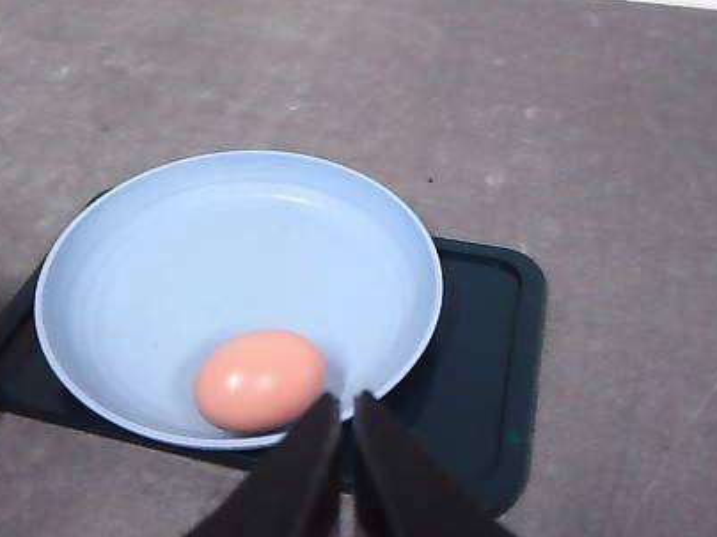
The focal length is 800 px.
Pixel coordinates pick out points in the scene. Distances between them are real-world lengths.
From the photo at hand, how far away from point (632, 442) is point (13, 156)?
411mm

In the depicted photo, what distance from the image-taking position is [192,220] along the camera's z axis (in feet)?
1.502

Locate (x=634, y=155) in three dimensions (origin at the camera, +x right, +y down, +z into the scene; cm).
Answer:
(18.4, -7.6, 53.6)

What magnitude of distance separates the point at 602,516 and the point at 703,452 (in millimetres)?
62

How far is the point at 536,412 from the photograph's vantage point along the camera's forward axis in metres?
0.388

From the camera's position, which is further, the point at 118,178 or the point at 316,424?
the point at 118,178

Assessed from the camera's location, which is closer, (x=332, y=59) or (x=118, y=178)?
(x=118, y=178)

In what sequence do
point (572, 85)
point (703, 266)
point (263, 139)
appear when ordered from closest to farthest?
1. point (703, 266)
2. point (263, 139)
3. point (572, 85)

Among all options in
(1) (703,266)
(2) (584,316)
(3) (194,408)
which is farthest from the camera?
(1) (703,266)

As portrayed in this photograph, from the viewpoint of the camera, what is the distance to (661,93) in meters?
0.593

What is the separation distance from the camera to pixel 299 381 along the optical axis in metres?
0.347

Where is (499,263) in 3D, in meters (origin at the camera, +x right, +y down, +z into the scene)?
(0.079, -0.003, 0.451)

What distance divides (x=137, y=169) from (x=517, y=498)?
12.34 inches

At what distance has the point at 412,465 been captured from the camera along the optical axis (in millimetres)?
99

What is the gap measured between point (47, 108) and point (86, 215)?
177 millimetres

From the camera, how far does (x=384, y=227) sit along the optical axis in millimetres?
444

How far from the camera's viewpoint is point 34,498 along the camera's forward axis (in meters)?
0.350

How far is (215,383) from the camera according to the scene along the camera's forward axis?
1.124 ft

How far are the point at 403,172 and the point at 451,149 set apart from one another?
42 mm

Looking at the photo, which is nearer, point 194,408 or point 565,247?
point 194,408

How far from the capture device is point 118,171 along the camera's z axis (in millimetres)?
515

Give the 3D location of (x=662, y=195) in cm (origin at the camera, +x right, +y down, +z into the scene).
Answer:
(19.1, -4.6, 50.7)

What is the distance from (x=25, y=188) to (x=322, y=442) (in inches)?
17.73
